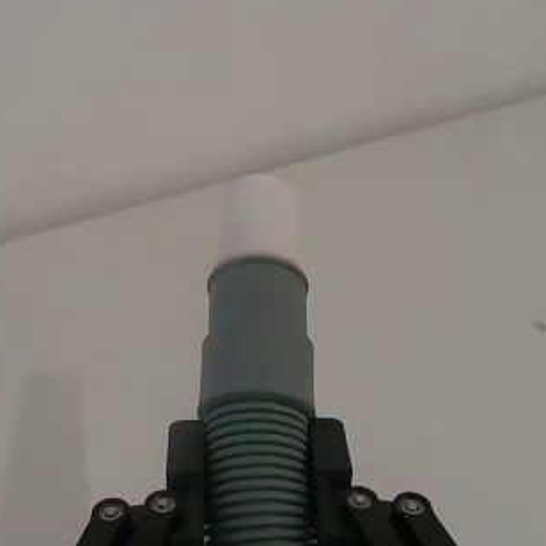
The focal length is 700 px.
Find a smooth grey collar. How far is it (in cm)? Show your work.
Position in the image: (261, 312)
Endpoints: (206, 335), (307, 335)
Apparent span = 307 − 206 = 101 px
True span ≈ 2.5 cm
Depth = focal length × true span ÷ apparent span = 700 × 2.5 ÷ 101 = 17.3 cm
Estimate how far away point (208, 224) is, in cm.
34.5
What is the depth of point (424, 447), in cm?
26.2
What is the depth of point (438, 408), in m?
0.275
